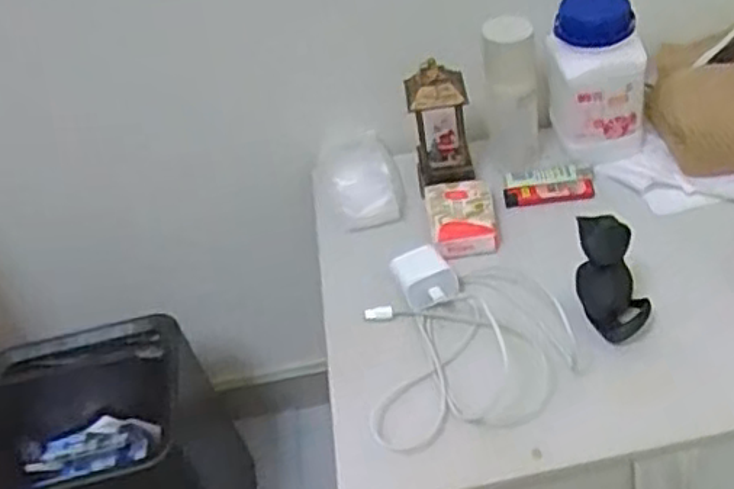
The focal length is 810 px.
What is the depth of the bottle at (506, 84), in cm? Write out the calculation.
Edges: (506, 14), (515, 172)
Real size ~ 14.3 cm
Size in the image = sqrt((515 - 506)**2 + (172 - 14)**2) = 158 px
Distance from the camera = focal length * real size / size in the image = 810 * 14.3 / 158 = 73.3 cm
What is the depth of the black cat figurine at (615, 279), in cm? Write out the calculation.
Edges: (588, 216), (623, 342)
Real size ~ 9.6 cm
Size in the image = sqrt((623 - 588)**2 + (342 - 216)**2) = 131 px
Distance from the camera = focal length * real size / size in the image = 810 * 9.6 / 131 = 59.4 cm
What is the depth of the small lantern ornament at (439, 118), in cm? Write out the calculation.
Edges: (430, 58), (450, 182)
Real size ~ 11.4 cm
Size in the image = sqrt((450 - 430)**2 + (182 - 58)**2) = 126 px
Distance from the camera = focal length * real size / size in the image = 810 * 11.4 / 126 = 73.3 cm
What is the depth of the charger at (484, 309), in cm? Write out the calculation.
Edges: (365, 320), (569, 320)
Real size ~ 15.4 cm
Size in the image = 569 - 365 = 204 px
Distance from the camera = focal length * real size / size in the image = 810 * 15.4 / 204 = 61.1 cm
